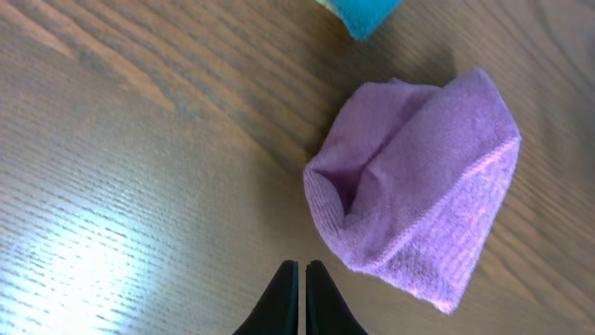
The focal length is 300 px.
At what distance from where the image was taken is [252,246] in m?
0.198

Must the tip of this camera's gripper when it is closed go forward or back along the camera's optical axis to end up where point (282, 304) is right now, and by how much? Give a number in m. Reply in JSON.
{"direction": "back", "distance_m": 0.030}

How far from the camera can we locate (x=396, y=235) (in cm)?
15.8

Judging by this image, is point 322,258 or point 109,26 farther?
point 322,258

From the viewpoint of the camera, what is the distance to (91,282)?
17.3 cm

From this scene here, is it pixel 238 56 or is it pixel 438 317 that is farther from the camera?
pixel 438 317

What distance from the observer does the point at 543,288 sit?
0.893 feet

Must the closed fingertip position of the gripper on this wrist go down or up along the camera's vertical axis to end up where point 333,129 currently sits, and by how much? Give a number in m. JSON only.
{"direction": "up", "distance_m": 0.058}

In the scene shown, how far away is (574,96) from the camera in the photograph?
281 mm

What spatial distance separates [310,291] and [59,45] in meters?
0.193

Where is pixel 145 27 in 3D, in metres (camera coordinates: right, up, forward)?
(-0.092, 0.084, 0.179)

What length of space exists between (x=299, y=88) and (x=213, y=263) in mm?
128

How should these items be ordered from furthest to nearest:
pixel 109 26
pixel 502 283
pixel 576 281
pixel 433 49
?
pixel 576 281, pixel 502 283, pixel 433 49, pixel 109 26

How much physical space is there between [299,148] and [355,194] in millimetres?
52

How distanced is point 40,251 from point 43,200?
0.093ft

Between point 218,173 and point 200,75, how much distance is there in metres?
0.062

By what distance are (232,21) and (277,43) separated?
0.031m

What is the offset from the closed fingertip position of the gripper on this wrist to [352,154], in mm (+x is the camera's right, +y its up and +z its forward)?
(32, 41, 82)

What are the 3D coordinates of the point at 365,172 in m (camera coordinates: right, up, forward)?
(0.039, -0.003, 0.177)

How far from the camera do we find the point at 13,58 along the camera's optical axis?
0.528 feet

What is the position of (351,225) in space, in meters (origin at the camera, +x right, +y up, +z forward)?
(0.028, -0.031, 0.161)

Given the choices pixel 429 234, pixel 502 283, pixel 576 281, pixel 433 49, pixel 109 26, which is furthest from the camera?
pixel 576 281

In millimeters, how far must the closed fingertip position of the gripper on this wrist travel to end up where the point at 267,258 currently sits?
111

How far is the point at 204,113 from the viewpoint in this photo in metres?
0.189

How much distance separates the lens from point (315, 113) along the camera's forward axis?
209 millimetres

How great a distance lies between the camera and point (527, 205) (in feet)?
0.872

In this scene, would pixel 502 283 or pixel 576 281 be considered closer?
pixel 502 283
